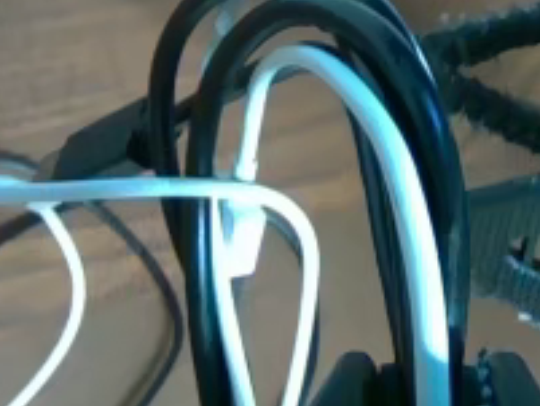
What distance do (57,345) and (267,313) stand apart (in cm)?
9.9

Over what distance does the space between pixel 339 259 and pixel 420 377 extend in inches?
15.03

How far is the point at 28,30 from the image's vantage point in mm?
409

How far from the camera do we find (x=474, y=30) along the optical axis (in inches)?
8.60

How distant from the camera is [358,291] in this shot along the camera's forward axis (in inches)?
18.40

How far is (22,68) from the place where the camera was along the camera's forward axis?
0.404 metres

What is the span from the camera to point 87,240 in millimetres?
404

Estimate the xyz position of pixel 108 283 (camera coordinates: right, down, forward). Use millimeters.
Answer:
(-67, 33, 405)

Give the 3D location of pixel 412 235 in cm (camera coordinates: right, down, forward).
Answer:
(1.4, 0.3, 8.8)

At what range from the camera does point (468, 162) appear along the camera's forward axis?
1.726 ft

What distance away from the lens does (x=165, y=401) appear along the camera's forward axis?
0.406 meters

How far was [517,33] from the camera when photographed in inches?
8.61

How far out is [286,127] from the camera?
1.525 ft

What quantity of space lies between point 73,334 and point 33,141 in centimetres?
8.4

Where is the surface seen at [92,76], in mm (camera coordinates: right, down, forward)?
(-79, -59, 419)
